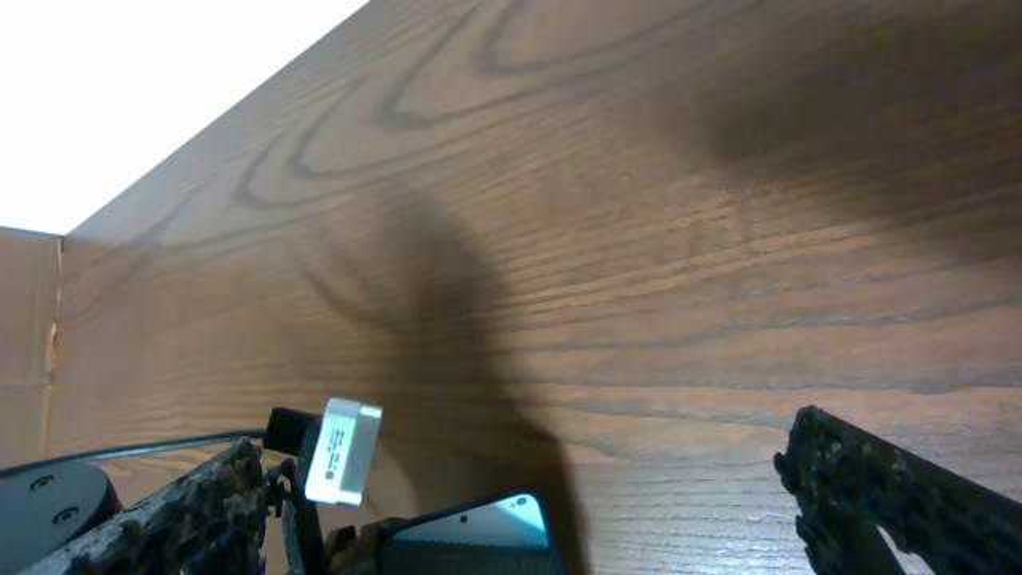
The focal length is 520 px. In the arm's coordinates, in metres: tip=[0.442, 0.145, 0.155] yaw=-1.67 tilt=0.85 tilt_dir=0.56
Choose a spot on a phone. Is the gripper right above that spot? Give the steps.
Phone: pixel (484, 537)
Where the gripper would land: (719, 428)
Offset right in the image ≈ -0.099 m
Offset up in the image ≈ -0.051 m
Image right, in the arm's axes = (cos(yaw), sin(yaw)) = (cos(-1.67), sin(-1.67)) = (-0.099, -0.995)
Image up, in the arm's axes = (-sin(yaw), cos(yaw)) = (0.995, -0.099)
Move = offset right · image right + offset up · image up = -0.099 · (-0.099, -0.995) + (-0.051) · (0.995, -0.099) = (-0.041, 0.104) m
Goal = tip + move = (0.442, 0.145) + (-0.041, 0.104) = (0.401, 0.249) m
Length of the move = √((-0.041)² + 0.104²) = 0.112 m
Lined up (within 0.02 m)? 0.112 ≥ 0.02, so no
